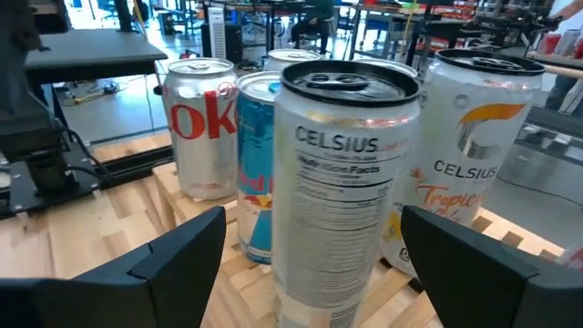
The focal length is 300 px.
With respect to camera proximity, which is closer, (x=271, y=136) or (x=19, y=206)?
(x=271, y=136)

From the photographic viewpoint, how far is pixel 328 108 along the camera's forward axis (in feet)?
0.332

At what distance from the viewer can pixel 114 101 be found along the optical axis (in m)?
3.173

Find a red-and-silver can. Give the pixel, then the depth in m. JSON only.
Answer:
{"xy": [202, 128], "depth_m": 0.246}

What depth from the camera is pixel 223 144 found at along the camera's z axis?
260mm

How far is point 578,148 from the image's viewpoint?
8.389 ft

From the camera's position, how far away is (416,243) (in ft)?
0.312

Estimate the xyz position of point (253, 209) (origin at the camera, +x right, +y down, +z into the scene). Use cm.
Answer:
(-2.4, 3.0, 20.3)

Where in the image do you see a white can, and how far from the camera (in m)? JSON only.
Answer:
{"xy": [474, 155], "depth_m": 0.164}

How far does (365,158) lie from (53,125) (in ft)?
1.746

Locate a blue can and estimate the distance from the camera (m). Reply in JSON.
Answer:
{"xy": [260, 169], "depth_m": 0.181}

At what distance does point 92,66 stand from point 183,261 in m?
0.975

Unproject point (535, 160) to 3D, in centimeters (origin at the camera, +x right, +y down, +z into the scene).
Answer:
(209.7, -4.1, 248.4)

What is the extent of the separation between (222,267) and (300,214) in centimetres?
13.2

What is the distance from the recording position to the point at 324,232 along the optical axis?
124 millimetres

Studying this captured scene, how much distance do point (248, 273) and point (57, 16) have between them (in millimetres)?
260

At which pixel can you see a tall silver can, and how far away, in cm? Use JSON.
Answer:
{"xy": [346, 183], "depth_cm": 11.1}

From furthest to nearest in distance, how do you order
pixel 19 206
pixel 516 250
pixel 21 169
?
pixel 21 169, pixel 19 206, pixel 516 250

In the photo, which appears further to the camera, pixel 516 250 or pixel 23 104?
pixel 23 104

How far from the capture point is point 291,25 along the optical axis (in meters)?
4.340

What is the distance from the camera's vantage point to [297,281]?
145 millimetres
